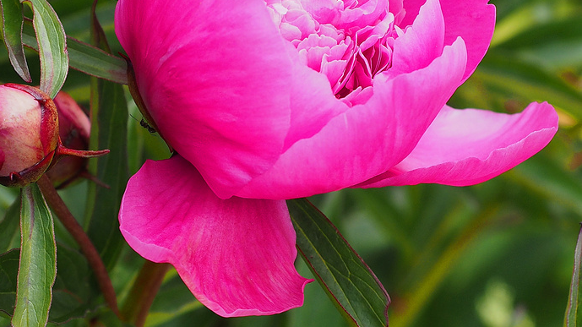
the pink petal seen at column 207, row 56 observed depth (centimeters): 25.5
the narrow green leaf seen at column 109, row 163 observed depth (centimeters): 30.2
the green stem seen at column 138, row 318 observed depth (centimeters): 29.9
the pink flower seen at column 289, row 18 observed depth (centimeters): 27.3
